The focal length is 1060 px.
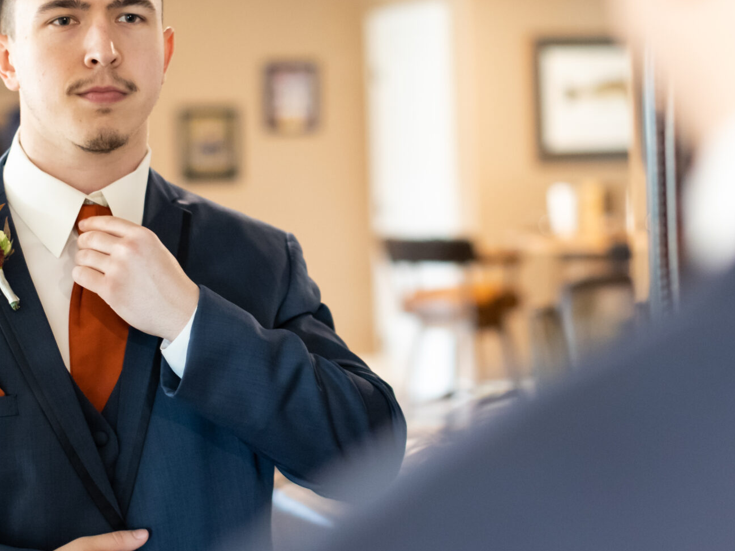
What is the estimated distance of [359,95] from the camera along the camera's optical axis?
89cm

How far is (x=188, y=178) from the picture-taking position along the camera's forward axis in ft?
2.81

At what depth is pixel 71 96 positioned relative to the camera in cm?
84

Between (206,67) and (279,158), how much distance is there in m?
0.09

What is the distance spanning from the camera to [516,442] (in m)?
0.42

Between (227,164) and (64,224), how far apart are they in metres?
0.14

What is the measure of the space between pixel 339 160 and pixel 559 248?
0.66ft

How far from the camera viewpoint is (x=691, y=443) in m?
0.41

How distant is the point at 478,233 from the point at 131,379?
0.31 m

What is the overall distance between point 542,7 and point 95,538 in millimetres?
558

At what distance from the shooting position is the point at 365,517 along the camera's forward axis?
440mm

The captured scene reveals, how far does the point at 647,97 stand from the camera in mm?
909

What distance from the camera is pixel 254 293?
0.87m

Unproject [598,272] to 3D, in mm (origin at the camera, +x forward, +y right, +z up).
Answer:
(923, 201, 3)

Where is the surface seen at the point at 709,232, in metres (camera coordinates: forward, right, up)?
(0.58, 0.19, 0.02)

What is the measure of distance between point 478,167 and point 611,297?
17cm

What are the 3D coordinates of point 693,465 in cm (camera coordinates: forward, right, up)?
(42, 13, -7)

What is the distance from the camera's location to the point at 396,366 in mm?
896
